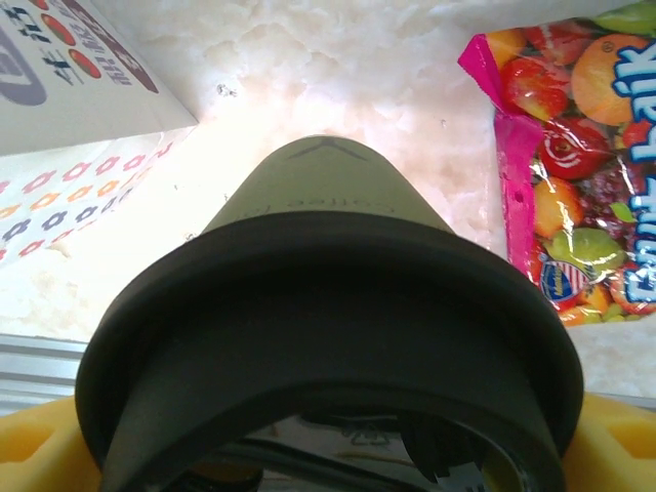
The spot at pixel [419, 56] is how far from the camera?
Approximately 26.4 cm.
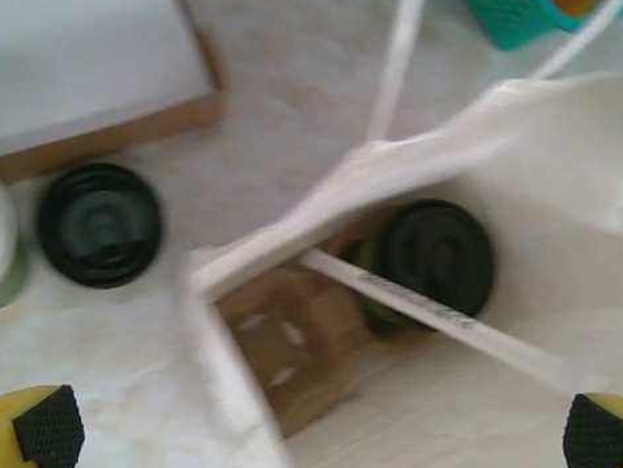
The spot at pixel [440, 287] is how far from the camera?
Approximately 32.9 cm.
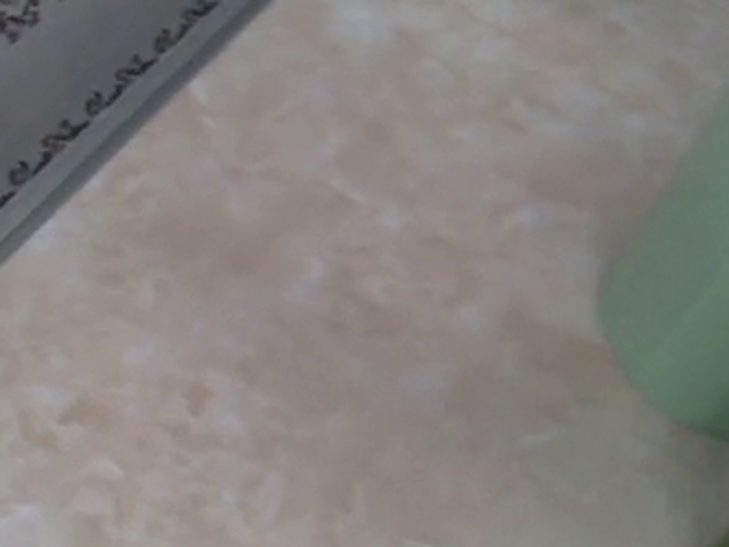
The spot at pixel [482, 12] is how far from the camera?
Approximately 47.4 cm.
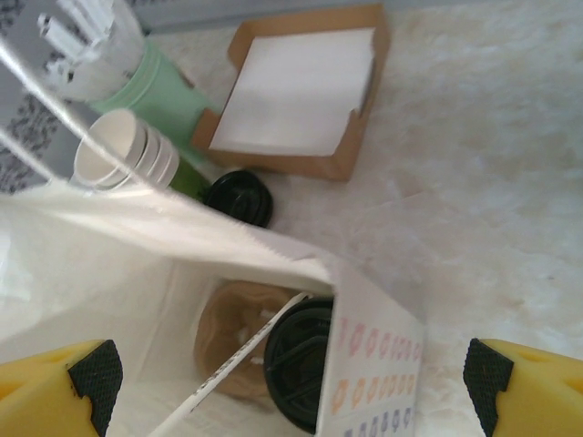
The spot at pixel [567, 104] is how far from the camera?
Approximately 34.2 cm.
